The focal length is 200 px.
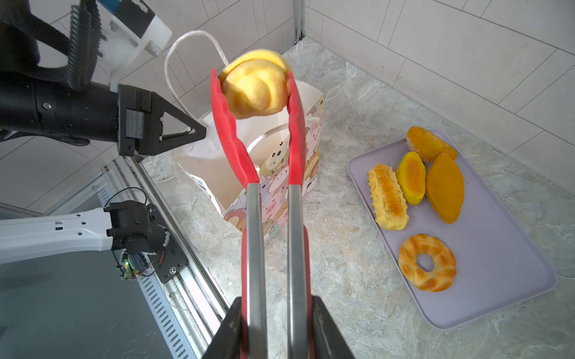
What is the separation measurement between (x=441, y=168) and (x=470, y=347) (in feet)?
1.050

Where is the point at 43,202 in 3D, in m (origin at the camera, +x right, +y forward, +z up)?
(-0.660, 0.570, -0.019)

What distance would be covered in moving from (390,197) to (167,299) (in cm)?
54.1

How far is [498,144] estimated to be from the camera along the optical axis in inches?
20.08

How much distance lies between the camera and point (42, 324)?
471 mm

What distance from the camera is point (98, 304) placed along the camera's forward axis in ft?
1.552

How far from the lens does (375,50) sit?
602 millimetres

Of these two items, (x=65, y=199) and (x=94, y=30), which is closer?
(x=94, y=30)

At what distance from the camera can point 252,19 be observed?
2.086 feet

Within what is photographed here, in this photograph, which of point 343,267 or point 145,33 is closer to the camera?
point 145,33

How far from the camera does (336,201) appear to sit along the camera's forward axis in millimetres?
499

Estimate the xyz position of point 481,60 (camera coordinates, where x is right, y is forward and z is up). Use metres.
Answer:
(0.448, 0.443, 0.273)

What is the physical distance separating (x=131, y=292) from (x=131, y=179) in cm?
29.7

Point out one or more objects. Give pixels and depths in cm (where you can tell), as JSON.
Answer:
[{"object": "lilac tray", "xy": [498, 295], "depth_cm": 39.0}, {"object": "ring", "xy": [427, 262]}]

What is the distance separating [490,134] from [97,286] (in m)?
1.035

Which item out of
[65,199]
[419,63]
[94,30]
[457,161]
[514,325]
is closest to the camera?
[94,30]

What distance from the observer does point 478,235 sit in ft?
1.416

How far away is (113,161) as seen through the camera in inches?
24.62
